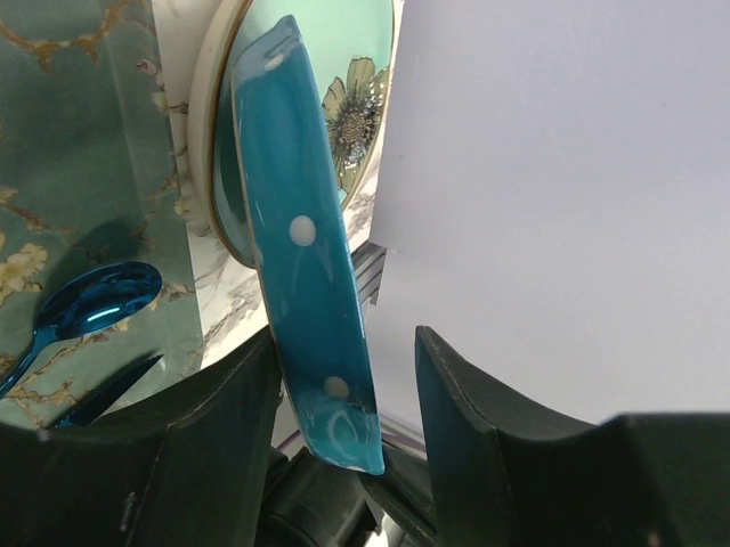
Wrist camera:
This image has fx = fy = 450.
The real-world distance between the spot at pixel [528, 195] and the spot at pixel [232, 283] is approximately 30.2 cm.
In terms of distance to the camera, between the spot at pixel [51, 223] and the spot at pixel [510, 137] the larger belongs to the spot at pixel [510, 137].
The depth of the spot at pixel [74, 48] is 16.2 cm.
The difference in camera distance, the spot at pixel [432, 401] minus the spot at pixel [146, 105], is -8.3 cm.
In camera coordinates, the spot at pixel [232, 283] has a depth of 32.0 cm.
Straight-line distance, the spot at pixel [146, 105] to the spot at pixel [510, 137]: 34.0 cm.
